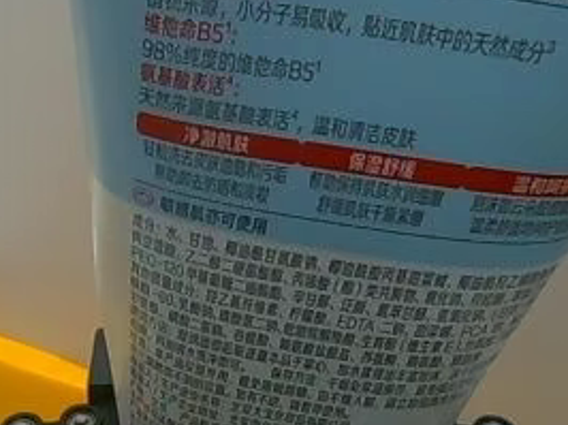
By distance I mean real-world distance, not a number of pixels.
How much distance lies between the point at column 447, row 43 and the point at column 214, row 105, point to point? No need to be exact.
1 inch.
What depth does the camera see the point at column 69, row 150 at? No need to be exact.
14 inches.
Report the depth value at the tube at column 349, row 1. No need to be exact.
3 inches.
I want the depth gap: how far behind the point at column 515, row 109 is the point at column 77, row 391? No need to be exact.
13 inches.
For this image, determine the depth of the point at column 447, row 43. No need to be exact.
3 inches.
